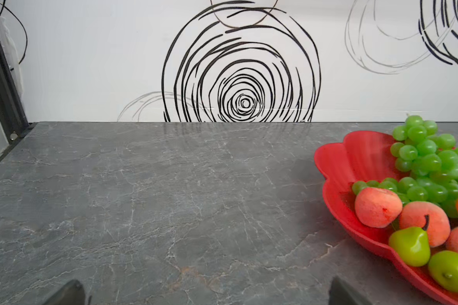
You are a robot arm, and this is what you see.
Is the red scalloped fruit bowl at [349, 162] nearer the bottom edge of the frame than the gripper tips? no
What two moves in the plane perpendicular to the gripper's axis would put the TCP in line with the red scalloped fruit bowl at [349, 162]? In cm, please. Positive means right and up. [18.8, -9.1]
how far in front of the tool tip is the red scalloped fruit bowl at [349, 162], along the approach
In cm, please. 23.5
